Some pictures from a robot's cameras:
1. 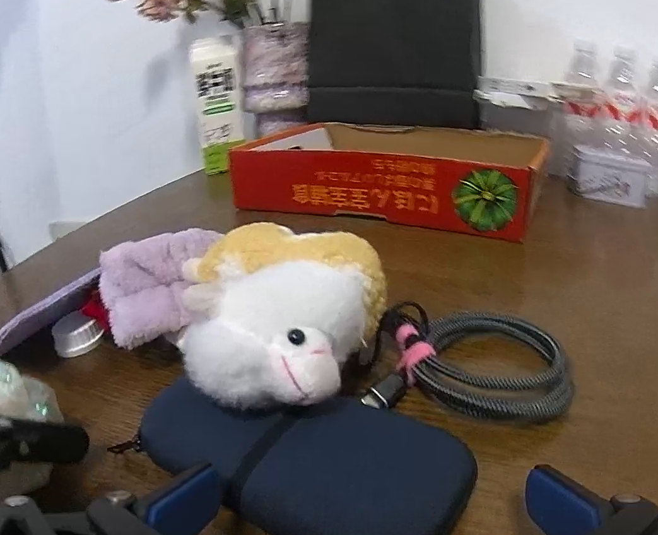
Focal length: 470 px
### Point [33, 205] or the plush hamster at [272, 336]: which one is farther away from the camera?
point [33, 205]

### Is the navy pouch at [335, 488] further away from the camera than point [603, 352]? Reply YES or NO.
NO

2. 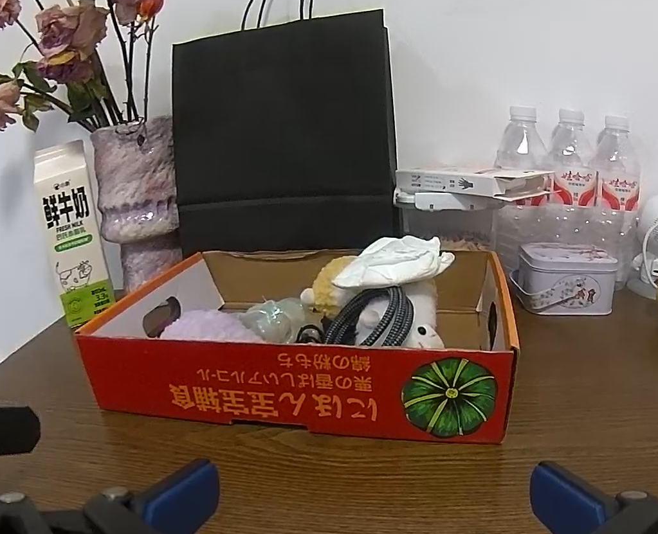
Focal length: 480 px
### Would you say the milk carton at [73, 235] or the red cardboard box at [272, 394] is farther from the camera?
milk carton

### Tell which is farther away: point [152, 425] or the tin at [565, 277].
tin at [565, 277]

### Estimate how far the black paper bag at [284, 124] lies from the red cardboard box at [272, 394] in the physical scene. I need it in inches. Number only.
11.9

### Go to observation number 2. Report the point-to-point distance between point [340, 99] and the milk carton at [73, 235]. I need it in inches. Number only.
13.9

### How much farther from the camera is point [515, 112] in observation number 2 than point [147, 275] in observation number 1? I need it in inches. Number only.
10.7

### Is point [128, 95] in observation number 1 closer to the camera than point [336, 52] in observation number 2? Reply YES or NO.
NO

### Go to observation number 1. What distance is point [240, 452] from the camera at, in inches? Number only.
6.3

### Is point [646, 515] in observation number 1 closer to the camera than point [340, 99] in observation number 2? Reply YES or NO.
YES

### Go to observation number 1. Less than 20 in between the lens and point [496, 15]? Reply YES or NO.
NO

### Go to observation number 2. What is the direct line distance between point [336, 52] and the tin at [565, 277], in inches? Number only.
13.0

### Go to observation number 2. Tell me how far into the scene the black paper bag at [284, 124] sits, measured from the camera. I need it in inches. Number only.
19.5

